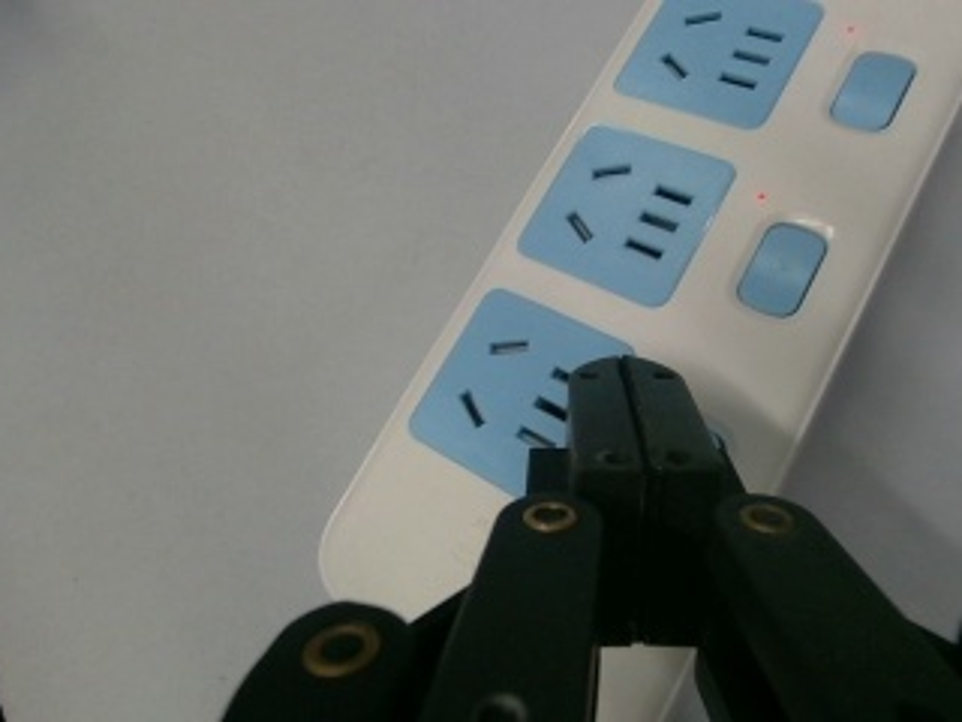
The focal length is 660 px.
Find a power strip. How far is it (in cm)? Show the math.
Location: (701, 233)
Opposite edges: (517, 208), (820, 393)
Span in pixels = sqrt((820 - 517)^2 + (393 - 208)^2) = 355 px
Actual span: about 6.9 cm
Depth = focal length * actual span / span in pixels = 660 * 6.9 / 355 = 12.8 cm
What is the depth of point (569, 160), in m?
0.136
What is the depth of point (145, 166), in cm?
21.8
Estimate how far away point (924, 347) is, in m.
0.136
